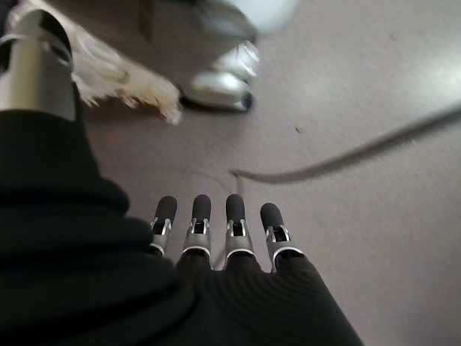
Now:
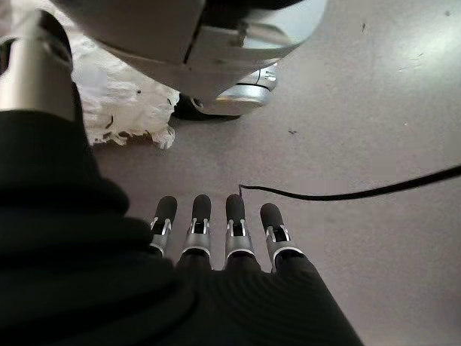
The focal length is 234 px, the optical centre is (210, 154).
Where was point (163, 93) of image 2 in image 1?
hidden
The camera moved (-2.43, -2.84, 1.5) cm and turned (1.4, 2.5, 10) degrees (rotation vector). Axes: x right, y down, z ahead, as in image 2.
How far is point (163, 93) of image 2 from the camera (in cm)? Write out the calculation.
In image 1: hidden, so can't triangulate
Depth: about 48.1 cm
